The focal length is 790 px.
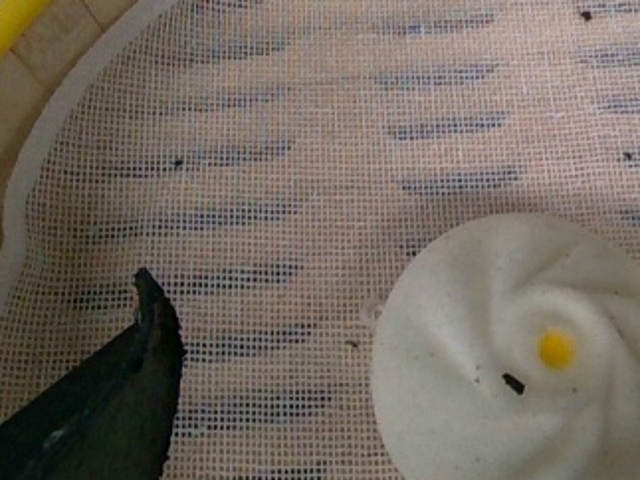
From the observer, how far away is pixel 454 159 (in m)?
0.175

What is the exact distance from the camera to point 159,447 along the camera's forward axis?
9.6 centimetres

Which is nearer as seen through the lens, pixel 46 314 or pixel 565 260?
pixel 565 260

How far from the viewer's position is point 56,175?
0.552 feet

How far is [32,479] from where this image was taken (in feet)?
0.245

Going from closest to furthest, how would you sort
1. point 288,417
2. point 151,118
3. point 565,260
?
point 565,260 < point 288,417 < point 151,118

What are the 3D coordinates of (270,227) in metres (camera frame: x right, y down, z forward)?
(-0.010, -0.003, 0.171)

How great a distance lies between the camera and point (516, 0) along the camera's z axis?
18.4 centimetres

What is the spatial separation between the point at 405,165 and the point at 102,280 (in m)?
0.067

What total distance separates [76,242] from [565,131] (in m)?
0.108

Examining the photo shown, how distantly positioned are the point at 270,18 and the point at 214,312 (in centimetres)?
6.9

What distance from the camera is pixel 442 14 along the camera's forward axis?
0.604ft

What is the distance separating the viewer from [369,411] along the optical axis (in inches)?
6.10

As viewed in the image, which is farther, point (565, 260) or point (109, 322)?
point (109, 322)

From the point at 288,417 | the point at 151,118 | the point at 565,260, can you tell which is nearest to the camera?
the point at 565,260

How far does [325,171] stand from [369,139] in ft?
0.040

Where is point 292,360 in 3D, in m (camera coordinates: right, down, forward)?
(-0.005, 0.023, 0.160)

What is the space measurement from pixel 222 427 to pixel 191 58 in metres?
0.080

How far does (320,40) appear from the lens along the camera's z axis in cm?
18.4

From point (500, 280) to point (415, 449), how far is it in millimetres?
31

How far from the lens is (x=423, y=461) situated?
0.430ft

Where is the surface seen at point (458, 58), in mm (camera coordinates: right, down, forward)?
(33, -43, 181)

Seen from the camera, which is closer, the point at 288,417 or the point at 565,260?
the point at 565,260
